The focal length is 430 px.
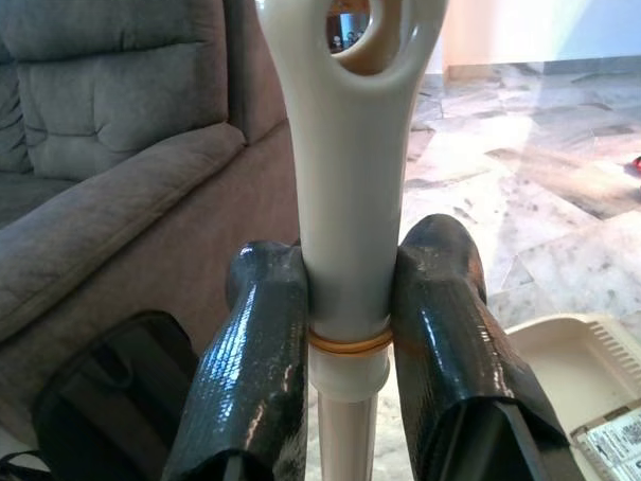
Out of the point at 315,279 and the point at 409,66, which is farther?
the point at 315,279

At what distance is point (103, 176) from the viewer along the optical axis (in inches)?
33.27

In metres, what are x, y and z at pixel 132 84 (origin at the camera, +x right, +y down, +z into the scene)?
(-0.410, -0.342, 0.938)

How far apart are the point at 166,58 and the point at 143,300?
0.50m

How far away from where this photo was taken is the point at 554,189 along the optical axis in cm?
148.2

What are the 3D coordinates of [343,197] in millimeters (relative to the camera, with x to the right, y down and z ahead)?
(4, -8, 76)

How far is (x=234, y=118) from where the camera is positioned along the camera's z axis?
3.296 feet

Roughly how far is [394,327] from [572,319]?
48.8cm

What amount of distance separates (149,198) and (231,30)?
438mm

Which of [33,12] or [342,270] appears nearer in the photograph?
[342,270]

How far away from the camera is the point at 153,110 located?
36.60 inches

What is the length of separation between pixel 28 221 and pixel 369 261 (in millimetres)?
863

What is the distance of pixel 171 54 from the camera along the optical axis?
2.946 feet

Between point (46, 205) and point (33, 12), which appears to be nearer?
point (46, 205)

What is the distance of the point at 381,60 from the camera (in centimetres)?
6.5

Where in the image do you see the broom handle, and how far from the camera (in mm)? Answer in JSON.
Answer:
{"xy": [346, 196], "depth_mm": 76}

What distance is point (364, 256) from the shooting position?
0.274 feet

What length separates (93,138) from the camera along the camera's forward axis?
3.449ft
